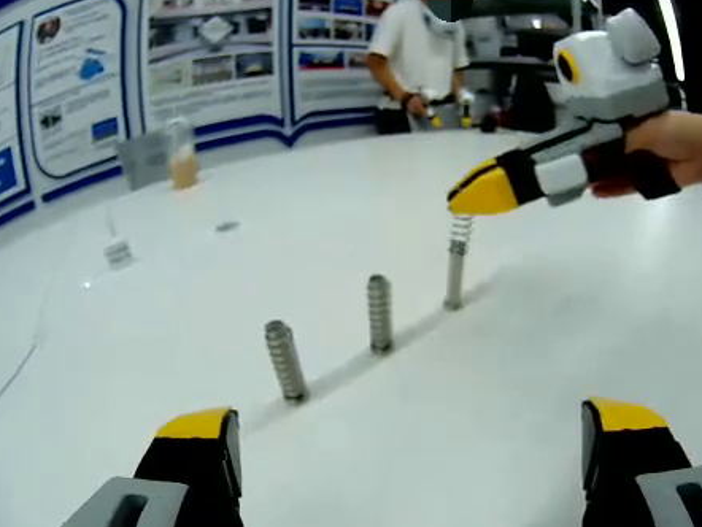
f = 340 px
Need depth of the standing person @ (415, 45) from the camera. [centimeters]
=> It's 135 centimeters away.
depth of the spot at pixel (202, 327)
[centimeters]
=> Around 27 centimeters.
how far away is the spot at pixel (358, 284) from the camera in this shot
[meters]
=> Maybe 0.32 meters.
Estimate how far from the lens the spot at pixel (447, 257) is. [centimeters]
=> 35 centimeters, roughly.
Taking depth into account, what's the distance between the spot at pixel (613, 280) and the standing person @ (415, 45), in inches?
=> Looks like 60 inches.
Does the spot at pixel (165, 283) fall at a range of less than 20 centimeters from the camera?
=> No
